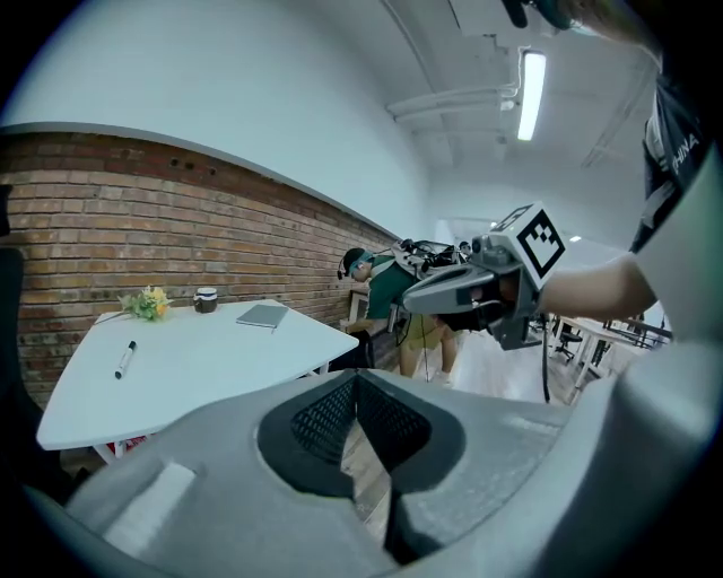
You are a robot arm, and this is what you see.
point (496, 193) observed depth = 7.2 feet.
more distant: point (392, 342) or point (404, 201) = Point (392, 342).
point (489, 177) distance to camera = 7.2 feet.
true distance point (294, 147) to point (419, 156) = 7.9 feet.
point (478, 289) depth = 0.5 feet.
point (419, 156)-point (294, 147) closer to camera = Point (294, 147).
